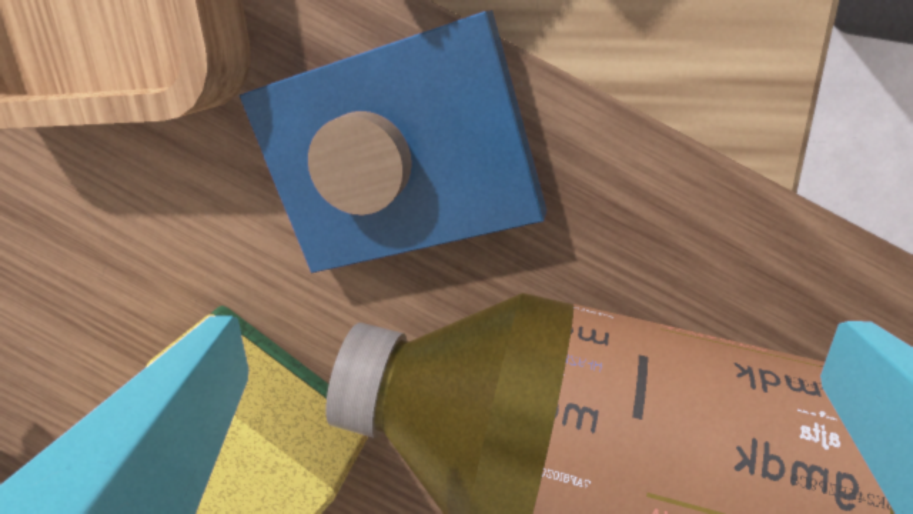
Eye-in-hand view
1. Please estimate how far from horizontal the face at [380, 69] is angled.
Around 0°
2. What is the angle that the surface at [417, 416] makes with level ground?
Around 41°
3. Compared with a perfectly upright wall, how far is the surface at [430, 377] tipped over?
Around 32°
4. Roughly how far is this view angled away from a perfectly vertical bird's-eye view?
Around 26°
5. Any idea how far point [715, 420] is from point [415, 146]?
Around 10.2 centimetres
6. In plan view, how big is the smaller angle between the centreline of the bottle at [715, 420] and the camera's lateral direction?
Around 8°
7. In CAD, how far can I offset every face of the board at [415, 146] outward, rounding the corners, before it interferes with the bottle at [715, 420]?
Around 1.8 centimetres
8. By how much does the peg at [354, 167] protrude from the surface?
Around 0.9 centimetres
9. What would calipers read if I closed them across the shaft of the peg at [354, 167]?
Around 2.7 centimetres
